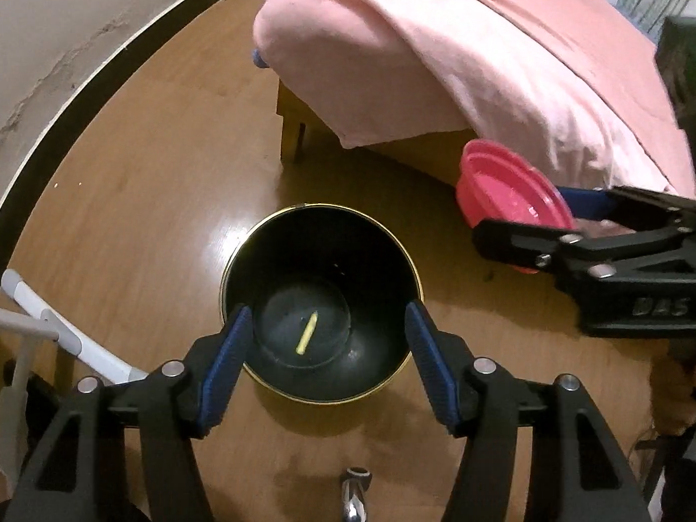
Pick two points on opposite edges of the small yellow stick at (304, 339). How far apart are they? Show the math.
Real span ≈ 8.6 cm
Edges: (298, 354), (317, 312)
Apparent span = √((317 - 298)² + (354 - 312)²) = 46 px
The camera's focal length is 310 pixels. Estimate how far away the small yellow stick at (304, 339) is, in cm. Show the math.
Distance = focal length · real span / apparent span = 310 · 8.6 / 46 = 58.0 cm
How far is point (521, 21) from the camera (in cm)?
45.5
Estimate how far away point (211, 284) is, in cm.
55.9
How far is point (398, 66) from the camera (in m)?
0.286
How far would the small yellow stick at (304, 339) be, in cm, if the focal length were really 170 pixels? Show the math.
Distance = focal length · real span / apparent span = 170 · 8.6 / 46 = 31.8 cm
